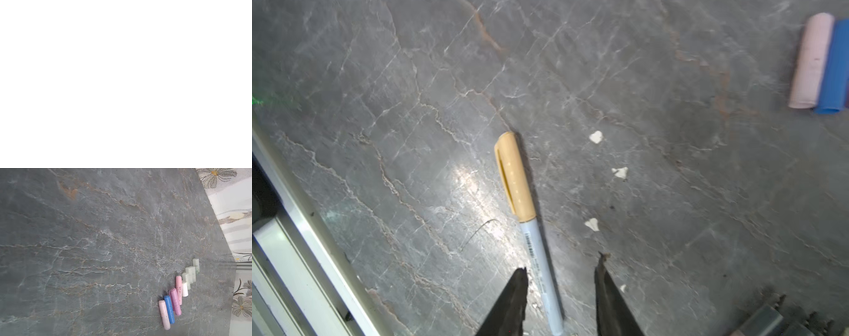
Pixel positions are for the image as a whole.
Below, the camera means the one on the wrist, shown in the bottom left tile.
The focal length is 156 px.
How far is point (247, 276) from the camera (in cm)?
85.3
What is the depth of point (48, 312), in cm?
15.1
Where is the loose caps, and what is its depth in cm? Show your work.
Position in the image: (173, 299)
Edge pixels: (172, 288), (179, 315)
Apparent size = √((179 - 172)² + (315 - 288)²) = 28 px
Physical size ≈ 5.7 cm
Distance from the camera = focal length · physical size / apparent size = 156 · 5.7 / 28 = 31.8 cm
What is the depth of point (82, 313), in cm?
17.8
